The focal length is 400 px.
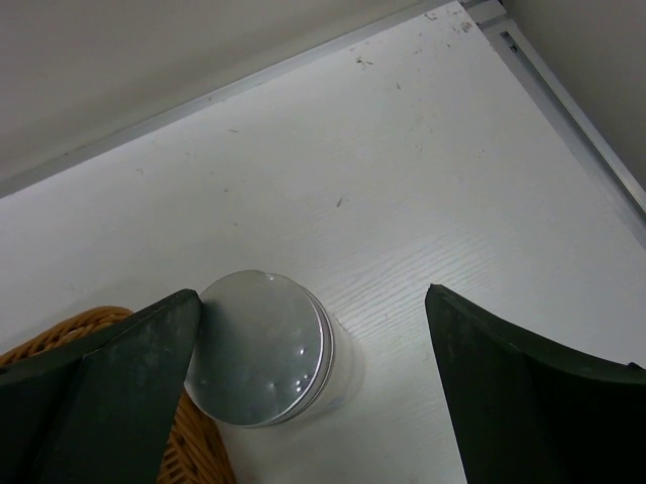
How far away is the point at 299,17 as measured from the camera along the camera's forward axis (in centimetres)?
36.1

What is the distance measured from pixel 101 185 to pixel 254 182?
13.9 centimetres

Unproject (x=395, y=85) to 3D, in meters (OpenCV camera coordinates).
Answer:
(0.063, -0.143, 0.352)

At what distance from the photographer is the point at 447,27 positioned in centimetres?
36.7

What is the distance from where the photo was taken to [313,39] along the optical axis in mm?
384

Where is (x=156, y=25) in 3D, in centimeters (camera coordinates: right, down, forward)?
(-13.4, -17.5, 31.3)

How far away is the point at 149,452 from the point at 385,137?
0.29m

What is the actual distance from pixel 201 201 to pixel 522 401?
30.2 cm

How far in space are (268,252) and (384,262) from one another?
91 mm

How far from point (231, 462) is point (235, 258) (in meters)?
0.15

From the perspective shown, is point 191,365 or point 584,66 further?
point 584,66

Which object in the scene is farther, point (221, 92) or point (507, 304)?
point (221, 92)

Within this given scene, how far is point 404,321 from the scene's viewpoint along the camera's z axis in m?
0.29

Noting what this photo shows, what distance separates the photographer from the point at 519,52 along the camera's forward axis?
368 millimetres

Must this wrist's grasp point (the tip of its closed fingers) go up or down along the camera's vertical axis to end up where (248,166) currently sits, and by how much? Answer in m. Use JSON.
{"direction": "up", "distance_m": 0.087}

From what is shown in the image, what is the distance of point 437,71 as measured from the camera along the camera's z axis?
35.3 centimetres

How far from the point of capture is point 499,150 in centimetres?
32.5

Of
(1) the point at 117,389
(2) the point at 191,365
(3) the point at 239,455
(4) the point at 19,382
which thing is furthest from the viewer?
(3) the point at 239,455

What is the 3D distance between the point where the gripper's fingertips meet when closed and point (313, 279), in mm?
157

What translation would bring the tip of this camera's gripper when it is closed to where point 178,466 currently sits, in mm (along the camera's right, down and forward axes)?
(-77, 104, 70)

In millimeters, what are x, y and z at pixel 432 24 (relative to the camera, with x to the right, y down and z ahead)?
(101, -208, 370)

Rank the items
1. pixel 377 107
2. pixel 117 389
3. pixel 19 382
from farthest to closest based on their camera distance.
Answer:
pixel 377 107 > pixel 117 389 > pixel 19 382

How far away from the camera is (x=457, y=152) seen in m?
0.33

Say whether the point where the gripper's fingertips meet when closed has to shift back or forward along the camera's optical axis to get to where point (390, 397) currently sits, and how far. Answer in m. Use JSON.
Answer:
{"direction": "forward", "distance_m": 0.128}

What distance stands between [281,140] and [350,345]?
18.2 cm

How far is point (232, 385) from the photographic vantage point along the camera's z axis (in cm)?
13.5

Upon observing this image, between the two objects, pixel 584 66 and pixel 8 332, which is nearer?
pixel 8 332
